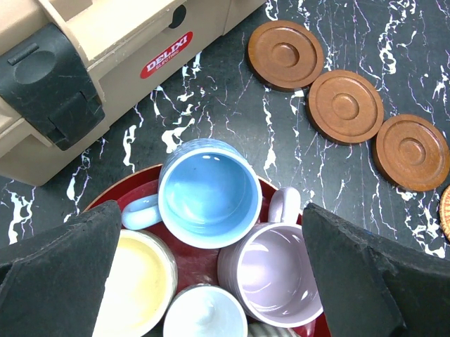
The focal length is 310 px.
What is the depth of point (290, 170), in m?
0.389
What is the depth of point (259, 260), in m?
0.336
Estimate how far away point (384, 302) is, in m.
0.077
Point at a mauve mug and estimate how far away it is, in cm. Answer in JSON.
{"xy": [263, 267], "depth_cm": 33.6}
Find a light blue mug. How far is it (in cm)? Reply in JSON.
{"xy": [207, 201], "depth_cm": 33.2}
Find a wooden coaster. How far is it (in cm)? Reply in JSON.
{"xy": [346, 109], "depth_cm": 41.6}
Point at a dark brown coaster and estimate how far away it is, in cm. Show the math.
Position in the image: (285, 55)
Opposite edges: (248, 55), (323, 55)
Size in the image = 323 - 248 = 75 px
Actual size ≈ 10.7 cm
Depth = focal length × actual size / size in the image = 310 × 10.7 / 75 = 44.2 cm
